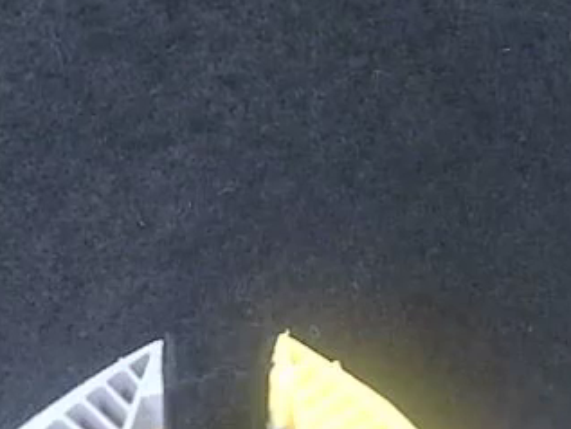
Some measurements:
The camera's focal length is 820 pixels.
quick q: the surface at (303, 370) under 30 centimeters from the cam?

yes

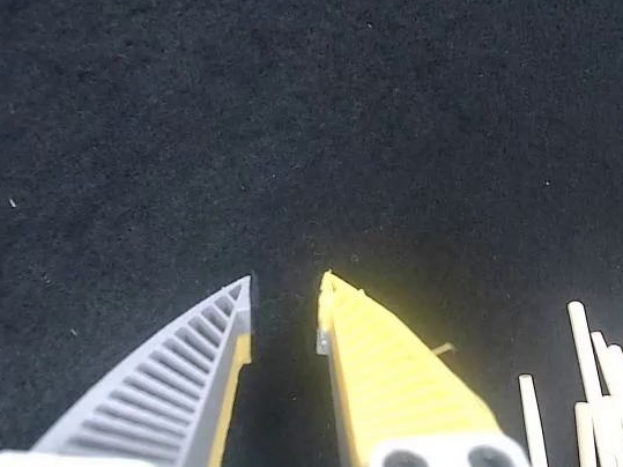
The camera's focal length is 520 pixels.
quick q: the surface at (519, 69) under 10 centimeters from the cam?

no

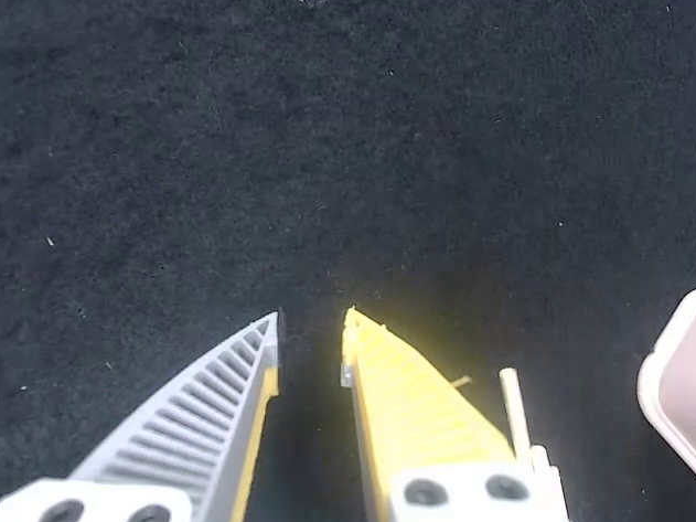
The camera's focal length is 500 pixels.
quick q: the surface at (141, 256) under 31 centimeters from the cam?

yes

